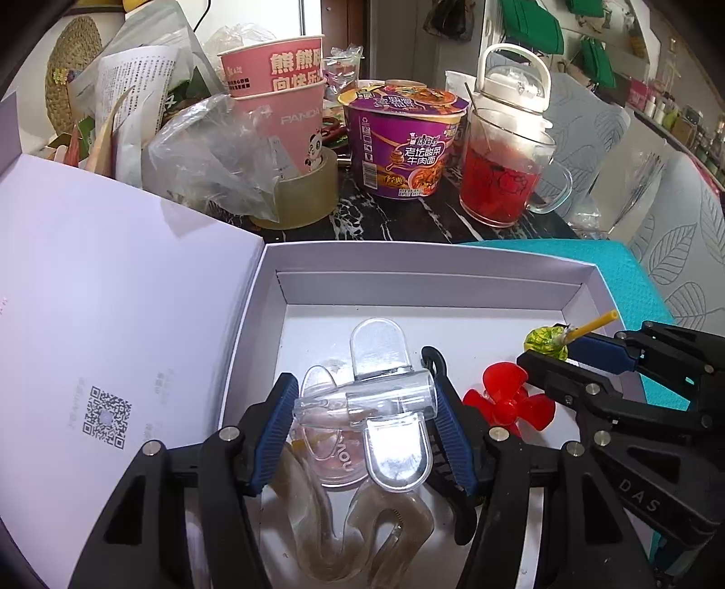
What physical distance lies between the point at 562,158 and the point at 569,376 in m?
0.553

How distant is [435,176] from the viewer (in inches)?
10.58

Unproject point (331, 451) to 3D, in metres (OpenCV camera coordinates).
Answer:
(-0.015, 0.072, 0.126)

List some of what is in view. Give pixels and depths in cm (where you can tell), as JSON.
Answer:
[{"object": "red plastic propeller", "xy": [507, 403], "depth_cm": 12.0}, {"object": "clear plastic clip", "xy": [389, 399]}, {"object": "raised lid", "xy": [113, 295]}, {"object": "open white box", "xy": [408, 271], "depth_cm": 16.0}]

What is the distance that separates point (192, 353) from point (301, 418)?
0.052m

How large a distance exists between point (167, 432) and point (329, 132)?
1.211ft

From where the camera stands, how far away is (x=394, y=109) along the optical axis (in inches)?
7.86

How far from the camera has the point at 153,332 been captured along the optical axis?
88 mm

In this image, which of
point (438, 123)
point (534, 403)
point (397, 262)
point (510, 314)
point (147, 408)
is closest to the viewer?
point (147, 408)

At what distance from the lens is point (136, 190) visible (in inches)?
4.09

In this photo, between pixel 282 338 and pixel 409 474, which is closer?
pixel 409 474

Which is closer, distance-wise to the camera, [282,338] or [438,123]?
[282,338]

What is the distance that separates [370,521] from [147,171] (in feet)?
0.691

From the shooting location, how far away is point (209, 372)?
0.317 ft

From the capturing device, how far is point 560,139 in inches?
15.30

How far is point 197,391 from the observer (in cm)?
9.0

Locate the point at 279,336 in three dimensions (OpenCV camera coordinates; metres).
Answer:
(-0.051, 0.019, 0.168)

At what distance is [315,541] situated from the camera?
0.081 m
